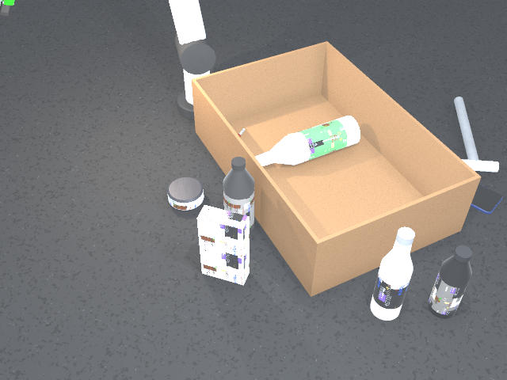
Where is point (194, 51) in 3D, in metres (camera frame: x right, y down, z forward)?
(-0.148, -0.348, 1.495)

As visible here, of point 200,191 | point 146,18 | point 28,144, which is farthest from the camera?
point 146,18

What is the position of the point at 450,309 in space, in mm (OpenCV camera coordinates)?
(387, 234, 1168)

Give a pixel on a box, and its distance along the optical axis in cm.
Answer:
[224,244], 117.2 cm

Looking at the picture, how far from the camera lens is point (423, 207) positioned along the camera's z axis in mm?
1208

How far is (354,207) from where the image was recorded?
4.607 feet

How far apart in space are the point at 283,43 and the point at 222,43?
0.200 m

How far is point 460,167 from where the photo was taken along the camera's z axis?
4.186 feet

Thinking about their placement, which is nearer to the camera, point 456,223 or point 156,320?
point 156,320

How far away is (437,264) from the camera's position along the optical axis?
50.75 inches

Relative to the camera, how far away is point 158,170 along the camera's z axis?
1.496 metres

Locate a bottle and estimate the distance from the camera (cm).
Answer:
(451, 283), 111.5 cm

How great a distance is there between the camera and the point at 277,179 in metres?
1.472

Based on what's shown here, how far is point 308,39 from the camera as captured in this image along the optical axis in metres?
1.947

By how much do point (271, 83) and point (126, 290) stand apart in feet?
2.280

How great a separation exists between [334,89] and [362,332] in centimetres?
73.5

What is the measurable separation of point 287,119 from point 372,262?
21.24 inches

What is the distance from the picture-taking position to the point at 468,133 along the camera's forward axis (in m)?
1.568

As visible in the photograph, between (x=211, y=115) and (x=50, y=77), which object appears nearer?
(x=211, y=115)
